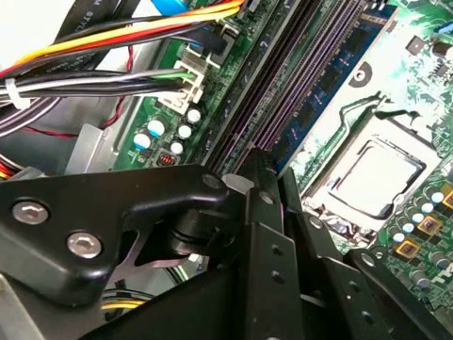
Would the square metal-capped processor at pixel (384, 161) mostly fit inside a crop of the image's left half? No.
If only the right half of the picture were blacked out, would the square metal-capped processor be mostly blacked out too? Yes.
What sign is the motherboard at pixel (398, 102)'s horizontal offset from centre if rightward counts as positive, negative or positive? Positive.
